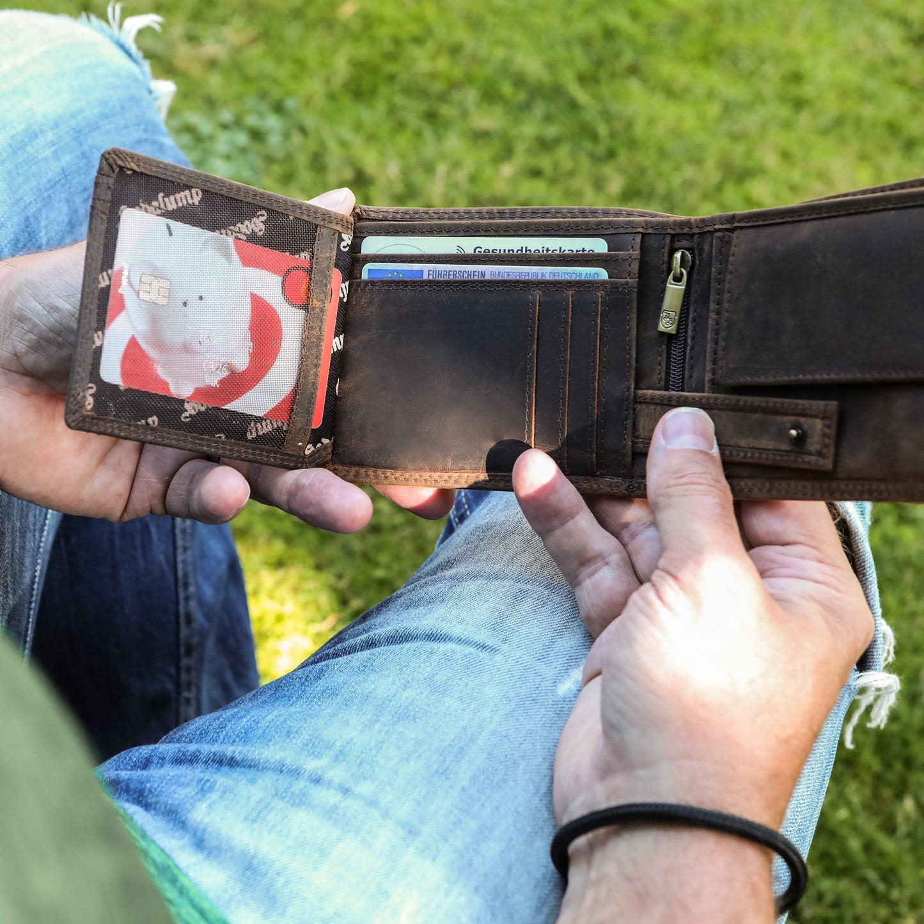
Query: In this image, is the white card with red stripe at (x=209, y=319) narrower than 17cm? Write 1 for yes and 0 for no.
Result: 1
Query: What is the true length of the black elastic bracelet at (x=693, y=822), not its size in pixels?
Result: 6.5cm
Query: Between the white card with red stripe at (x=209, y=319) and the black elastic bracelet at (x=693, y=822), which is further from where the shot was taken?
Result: the white card with red stripe
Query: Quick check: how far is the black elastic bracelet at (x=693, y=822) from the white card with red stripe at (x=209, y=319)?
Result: 22.5cm
